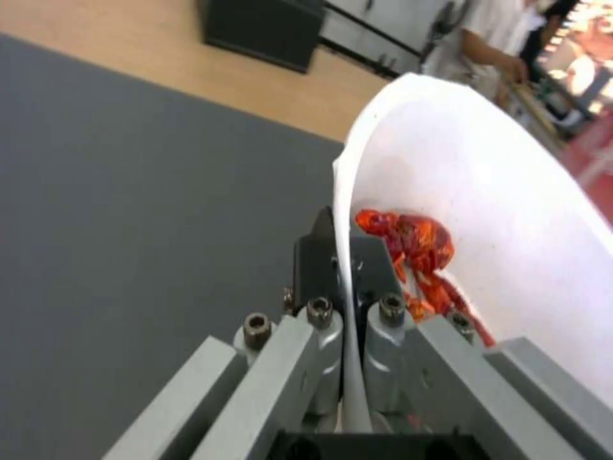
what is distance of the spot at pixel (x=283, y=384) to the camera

0.07 m

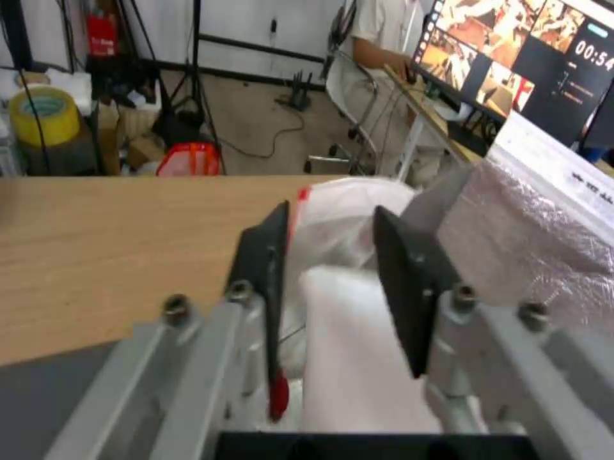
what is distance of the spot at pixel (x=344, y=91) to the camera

1.90 m

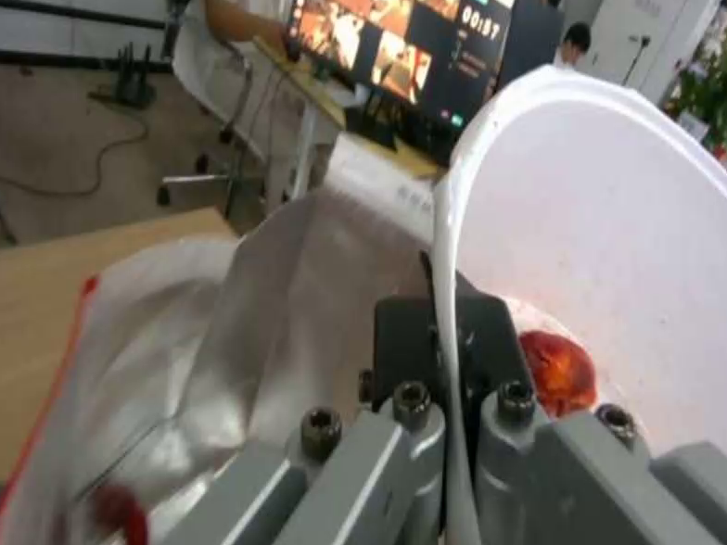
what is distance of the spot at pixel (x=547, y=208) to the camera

0.20 m

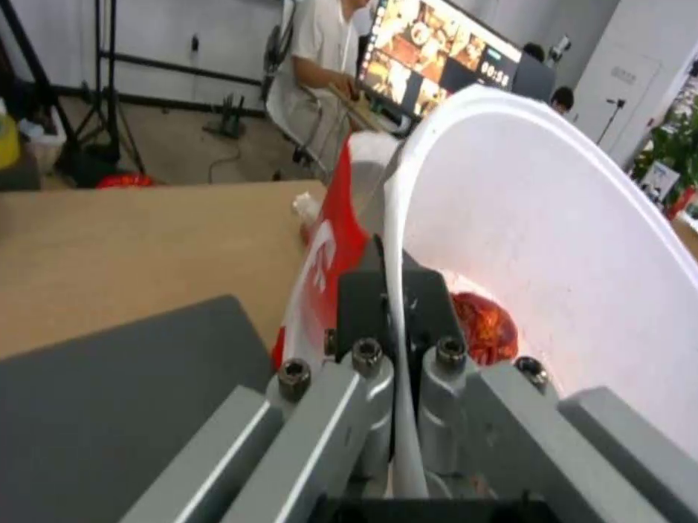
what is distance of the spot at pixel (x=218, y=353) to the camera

0.52 m

